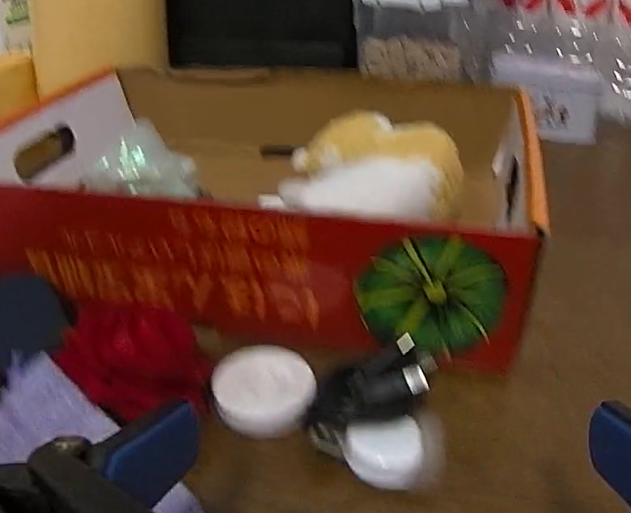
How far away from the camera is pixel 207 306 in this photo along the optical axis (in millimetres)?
265

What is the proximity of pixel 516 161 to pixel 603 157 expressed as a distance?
20.7 centimetres

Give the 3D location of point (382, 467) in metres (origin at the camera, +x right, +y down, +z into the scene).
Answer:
(0.021, 0.071, 0.195)

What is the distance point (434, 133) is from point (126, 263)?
0.185 m

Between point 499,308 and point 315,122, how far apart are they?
266 millimetres

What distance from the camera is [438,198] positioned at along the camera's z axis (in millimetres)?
321

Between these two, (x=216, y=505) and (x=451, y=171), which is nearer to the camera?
(x=216, y=505)

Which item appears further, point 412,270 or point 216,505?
point 412,270

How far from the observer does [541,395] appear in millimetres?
235

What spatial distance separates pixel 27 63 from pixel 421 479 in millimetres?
543

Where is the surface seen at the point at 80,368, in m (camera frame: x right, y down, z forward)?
(-0.088, 0.041, 0.210)

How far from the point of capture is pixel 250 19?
0.588 m

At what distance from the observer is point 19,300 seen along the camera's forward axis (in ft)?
0.797

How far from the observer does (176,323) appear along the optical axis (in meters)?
0.229

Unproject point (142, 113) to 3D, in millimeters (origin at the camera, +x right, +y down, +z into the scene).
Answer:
(-148, -119, 487)

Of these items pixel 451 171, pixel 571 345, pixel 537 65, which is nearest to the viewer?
pixel 571 345

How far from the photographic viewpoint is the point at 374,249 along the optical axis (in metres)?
0.226

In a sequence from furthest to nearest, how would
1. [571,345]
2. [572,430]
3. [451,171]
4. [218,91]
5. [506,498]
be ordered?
[218,91] → [451,171] → [571,345] → [572,430] → [506,498]

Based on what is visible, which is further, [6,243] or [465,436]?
[6,243]

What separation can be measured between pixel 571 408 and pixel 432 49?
0.385 meters

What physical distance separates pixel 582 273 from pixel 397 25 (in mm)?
313

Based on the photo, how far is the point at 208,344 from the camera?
26.8 centimetres

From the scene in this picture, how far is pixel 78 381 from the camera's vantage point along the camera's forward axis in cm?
20.6
